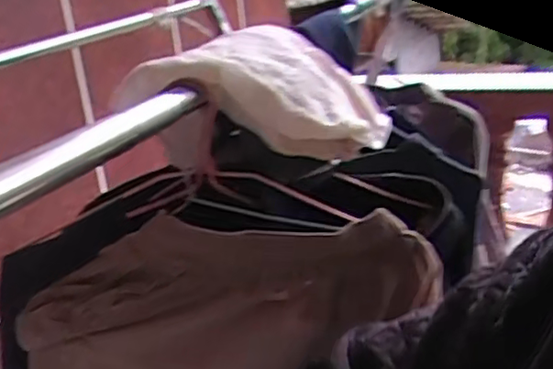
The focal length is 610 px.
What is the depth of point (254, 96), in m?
0.530
